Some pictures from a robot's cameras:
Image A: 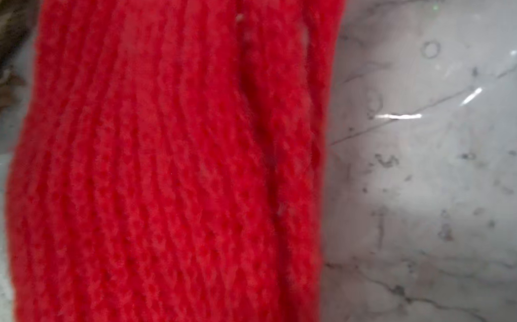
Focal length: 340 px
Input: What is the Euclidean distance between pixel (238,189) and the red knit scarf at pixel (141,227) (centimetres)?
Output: Approximately 3.7 centimeters.
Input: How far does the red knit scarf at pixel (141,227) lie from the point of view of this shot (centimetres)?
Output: Approximately 11.2 centimeters.
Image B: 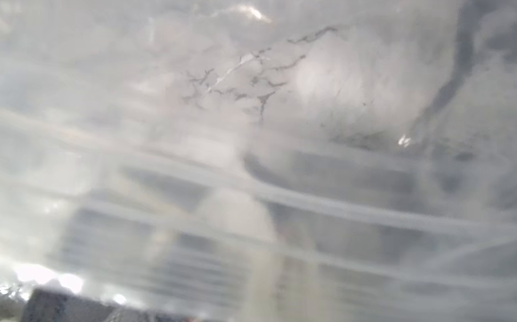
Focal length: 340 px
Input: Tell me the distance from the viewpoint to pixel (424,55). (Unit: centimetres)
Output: Approximately 14.0 centimeters.
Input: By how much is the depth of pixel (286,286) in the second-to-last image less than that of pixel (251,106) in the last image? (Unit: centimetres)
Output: 5.6 centimeters.
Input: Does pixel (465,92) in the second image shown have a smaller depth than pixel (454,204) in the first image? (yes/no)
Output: No.
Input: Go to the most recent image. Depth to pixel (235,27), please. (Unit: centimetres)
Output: Approximately 15.4 centimeters.
